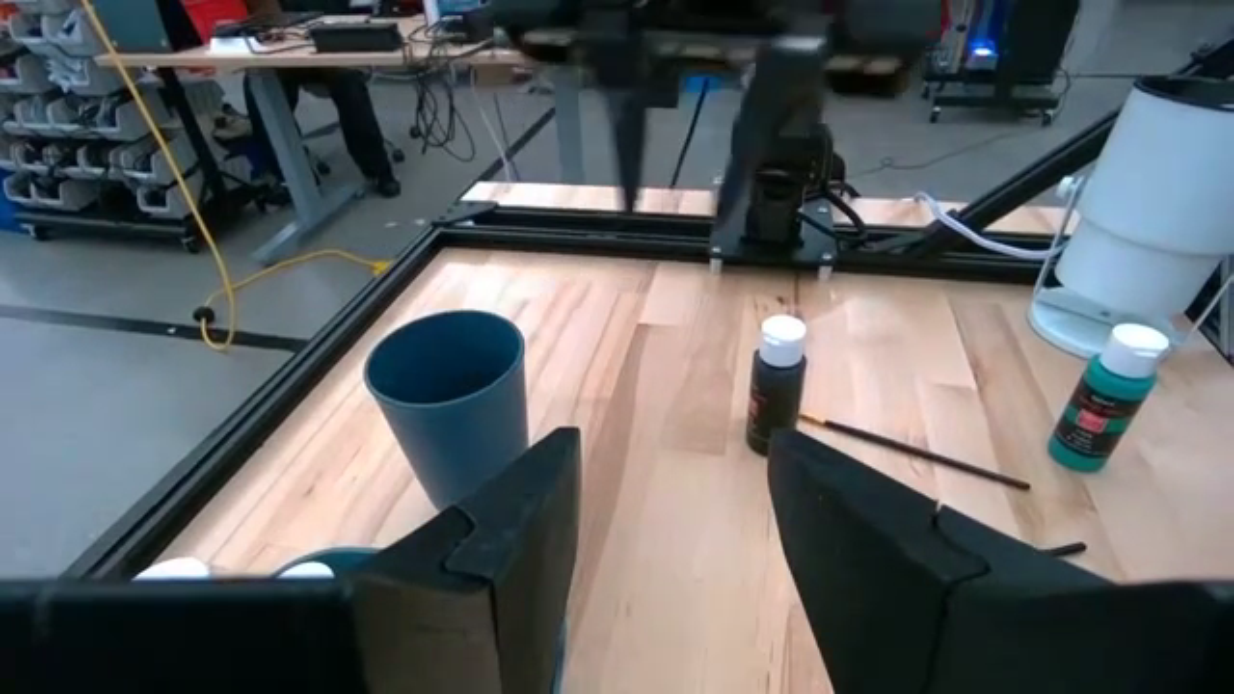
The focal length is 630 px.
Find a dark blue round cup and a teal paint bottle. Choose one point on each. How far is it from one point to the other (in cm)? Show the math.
Dark blue round cup: at (444, 369), depth ≈ 37.6 cm
Teal paint bottle: at (1115, 384), depth ≈ 36.9 cm
Gap in the image plane ≈ 40.2 cm
Depth gap = 37.6 - 36.9 = 0.7 cm
Straight-line distance = √(gap in the image plane² + depth gap²) = √(40.2² + 0.7²) = 40.2 cm
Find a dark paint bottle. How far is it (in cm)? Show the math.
Pixel: (777, 378)
Opposite edges: (750, 381), (802, 388)
Apparent size = √((802 - 750)² + (388 - 381)²) = 52 px
True size ≈ 3.3 cm
Distance from the camera = focal length · true size / apparent size = 630 · 3.3 / 52 = 40.0 cm
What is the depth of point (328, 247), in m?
2.578
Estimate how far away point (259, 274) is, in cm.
240.0
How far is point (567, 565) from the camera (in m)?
0.093
